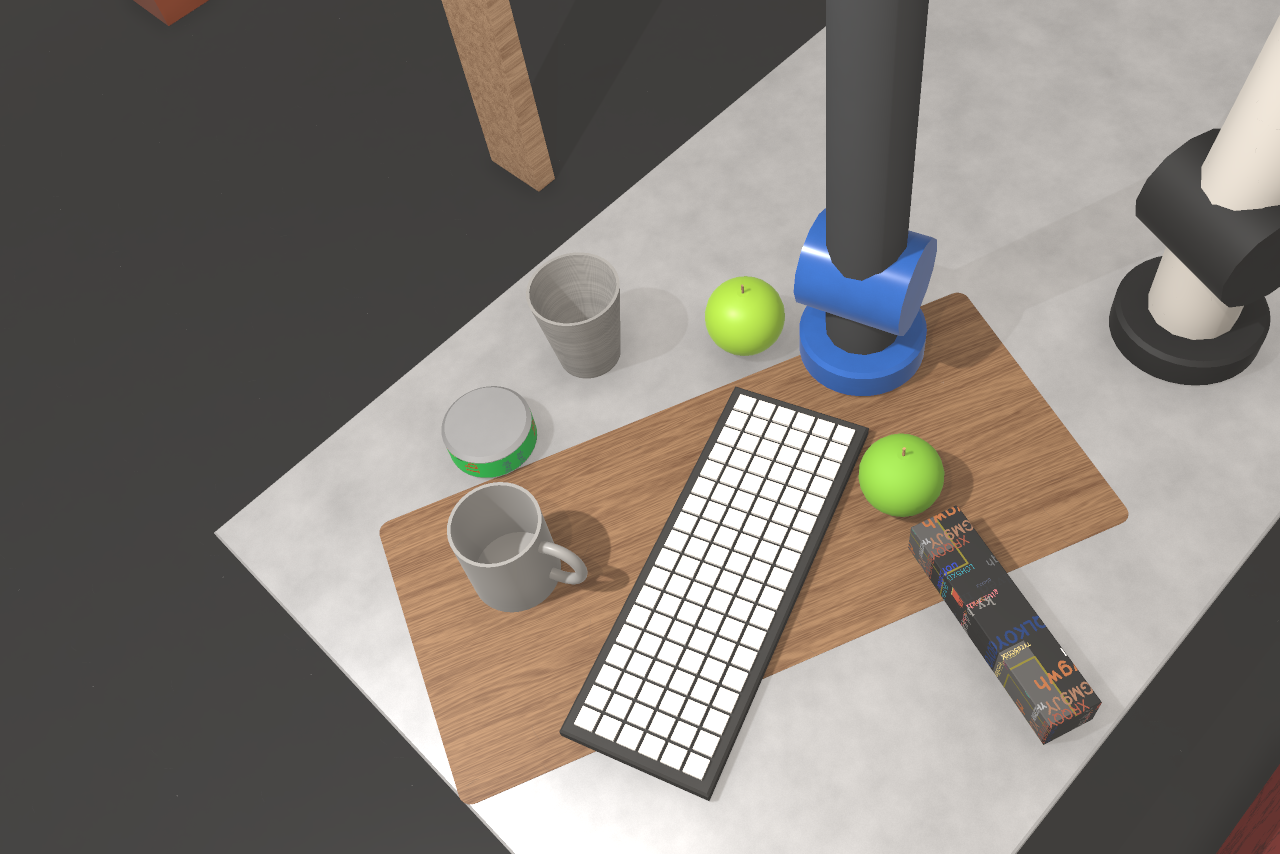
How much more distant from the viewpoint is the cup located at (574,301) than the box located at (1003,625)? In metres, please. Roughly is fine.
0.23 m

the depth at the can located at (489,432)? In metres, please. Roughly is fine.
1.07 m

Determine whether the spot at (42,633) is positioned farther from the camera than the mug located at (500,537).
yes

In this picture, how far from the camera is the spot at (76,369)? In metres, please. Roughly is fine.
2.26 m

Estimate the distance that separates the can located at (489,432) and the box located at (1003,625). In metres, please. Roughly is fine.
0.47 m

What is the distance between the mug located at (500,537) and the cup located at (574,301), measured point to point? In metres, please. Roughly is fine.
0.24 m

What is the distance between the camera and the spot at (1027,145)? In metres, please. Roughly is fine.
1.23 m

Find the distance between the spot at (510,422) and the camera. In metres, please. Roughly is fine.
1.07 m

